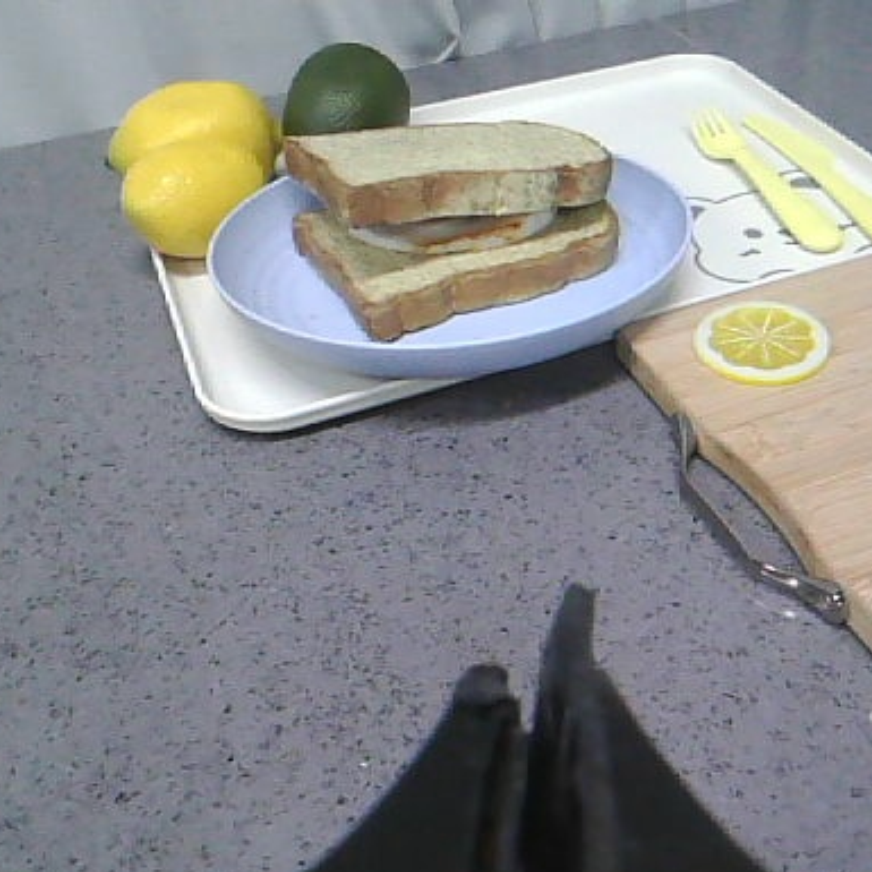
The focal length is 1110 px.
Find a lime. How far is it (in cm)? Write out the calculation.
Location: (345, 84)
Edges: (291, 89), (408, 89)
Span in the image = 408 − 291 = 117 px
Physical span ≈ 6.4 cm
Distance from the camera = focal length × physical span / span in the image = 1110 × 6.4 / 117 = 60.7 cm
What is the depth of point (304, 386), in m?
0.49
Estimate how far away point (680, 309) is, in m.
0.50
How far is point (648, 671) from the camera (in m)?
0.37
